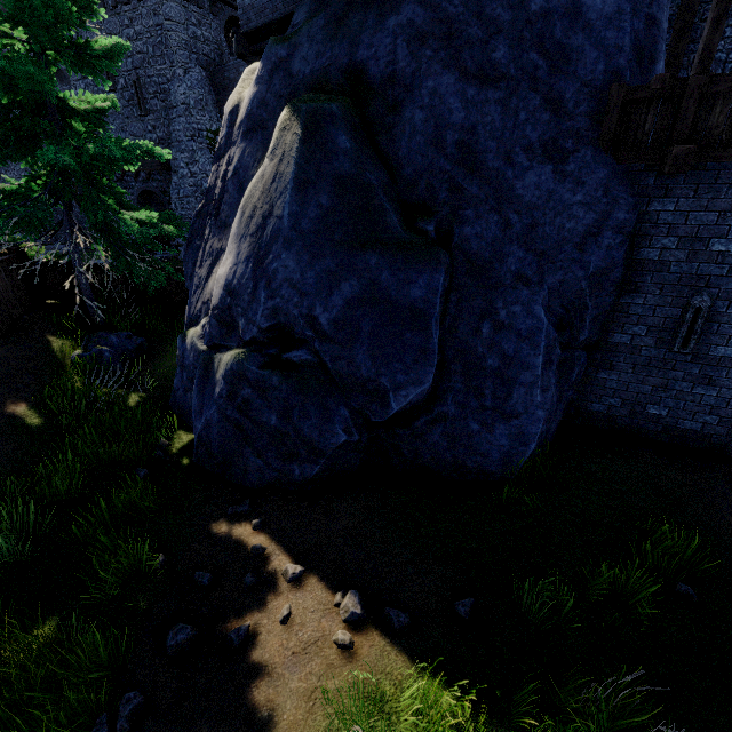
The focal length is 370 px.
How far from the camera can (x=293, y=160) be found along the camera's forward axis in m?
5.73

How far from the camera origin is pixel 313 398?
576 cm

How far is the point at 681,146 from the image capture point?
5047mm

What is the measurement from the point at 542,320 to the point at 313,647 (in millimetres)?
5489

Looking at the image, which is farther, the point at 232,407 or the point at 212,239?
the point at 212,239

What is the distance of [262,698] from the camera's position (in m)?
3.58

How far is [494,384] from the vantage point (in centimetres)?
606

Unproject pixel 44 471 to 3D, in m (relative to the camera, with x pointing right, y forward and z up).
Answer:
(-4.99, 5.67, -1.64)

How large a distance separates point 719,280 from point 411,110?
5730 millimetres

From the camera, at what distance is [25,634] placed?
4.25 metres

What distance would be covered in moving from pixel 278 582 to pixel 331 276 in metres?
4.30

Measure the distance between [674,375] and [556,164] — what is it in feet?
14.2

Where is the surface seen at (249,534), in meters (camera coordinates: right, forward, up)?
(-1.70, 5.35, -2.46)

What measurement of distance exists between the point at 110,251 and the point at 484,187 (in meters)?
9.69

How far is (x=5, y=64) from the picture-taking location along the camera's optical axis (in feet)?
23.1

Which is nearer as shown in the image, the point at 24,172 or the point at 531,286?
the point at 531,286

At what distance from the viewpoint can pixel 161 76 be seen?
67.6 ft

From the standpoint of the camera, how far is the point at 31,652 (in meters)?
3.98

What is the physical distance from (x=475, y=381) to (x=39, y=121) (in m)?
11.5

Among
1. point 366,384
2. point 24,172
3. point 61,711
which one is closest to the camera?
point 61,711

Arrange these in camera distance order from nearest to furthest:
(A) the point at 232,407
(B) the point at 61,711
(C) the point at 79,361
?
(B) the point at 61,711
(A) the point at 232,407
(C) the point at 79,361

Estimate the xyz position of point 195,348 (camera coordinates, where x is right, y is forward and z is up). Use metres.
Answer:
(-3.63, 7.78, 0.38)

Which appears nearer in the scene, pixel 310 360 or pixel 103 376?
pixel 310 360
